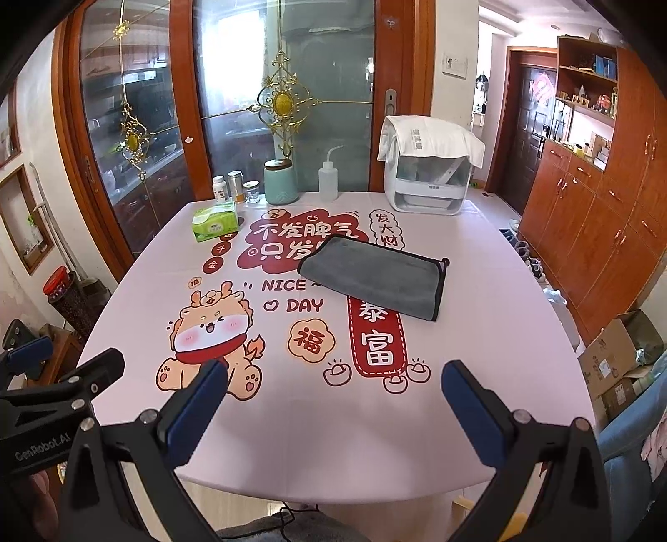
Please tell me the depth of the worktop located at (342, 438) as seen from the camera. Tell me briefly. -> Around 314mm.
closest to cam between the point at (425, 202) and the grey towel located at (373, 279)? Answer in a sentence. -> The grey towel located at (373, 279) is closer to the camera.
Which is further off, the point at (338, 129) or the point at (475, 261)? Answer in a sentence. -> It would be the point at (338, 129).
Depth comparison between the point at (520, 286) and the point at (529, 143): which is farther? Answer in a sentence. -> The point at (529, 143) sits farther back.
